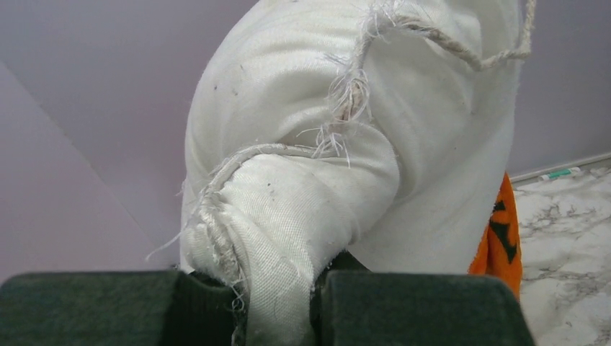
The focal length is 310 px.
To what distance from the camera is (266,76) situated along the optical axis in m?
0.11

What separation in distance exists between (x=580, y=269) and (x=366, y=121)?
0.60 meters

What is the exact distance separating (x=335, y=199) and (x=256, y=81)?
5.1cm

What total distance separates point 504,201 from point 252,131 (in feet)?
0.95

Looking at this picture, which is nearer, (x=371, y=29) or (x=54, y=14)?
(x=371, y=29)

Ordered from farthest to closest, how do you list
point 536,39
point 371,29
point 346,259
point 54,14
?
point 536,39 > point 54,14 > point 371,29 > point 346,259

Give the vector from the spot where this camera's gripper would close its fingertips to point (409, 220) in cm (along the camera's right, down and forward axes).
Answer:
(5.5, 0.2, -0.3)

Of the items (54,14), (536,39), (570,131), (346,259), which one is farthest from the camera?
(570,131)

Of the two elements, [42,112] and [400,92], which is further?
[42,112]

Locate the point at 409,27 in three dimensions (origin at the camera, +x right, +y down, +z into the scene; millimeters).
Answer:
(36, -53, 110)

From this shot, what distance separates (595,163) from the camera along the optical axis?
0.68m

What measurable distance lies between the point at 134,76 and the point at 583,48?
0.78 meters

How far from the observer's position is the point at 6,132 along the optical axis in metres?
0.43

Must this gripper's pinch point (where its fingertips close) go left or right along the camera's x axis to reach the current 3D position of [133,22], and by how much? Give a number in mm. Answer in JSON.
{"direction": "left", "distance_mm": 252}

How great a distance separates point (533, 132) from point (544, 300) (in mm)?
342

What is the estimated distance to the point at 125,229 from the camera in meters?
0.62

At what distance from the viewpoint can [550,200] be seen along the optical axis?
0.63m

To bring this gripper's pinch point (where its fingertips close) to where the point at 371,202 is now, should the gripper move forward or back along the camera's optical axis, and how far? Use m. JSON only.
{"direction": "back", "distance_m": 0.042}

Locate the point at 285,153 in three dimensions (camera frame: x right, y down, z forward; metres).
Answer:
(-0.007, -0.007, 0.101)

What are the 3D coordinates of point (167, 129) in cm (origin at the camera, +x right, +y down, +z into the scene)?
(-25.3, -8.4, 55.5)

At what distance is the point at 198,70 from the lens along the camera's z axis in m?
0.50

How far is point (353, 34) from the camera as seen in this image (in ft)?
0.36

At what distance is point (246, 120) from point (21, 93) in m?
0.57

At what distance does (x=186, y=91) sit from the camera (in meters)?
0.52

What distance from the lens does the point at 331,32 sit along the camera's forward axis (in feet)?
0.37

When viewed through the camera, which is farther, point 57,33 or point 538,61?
point 538,61

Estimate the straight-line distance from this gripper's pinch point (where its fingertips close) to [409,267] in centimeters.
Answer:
6.3
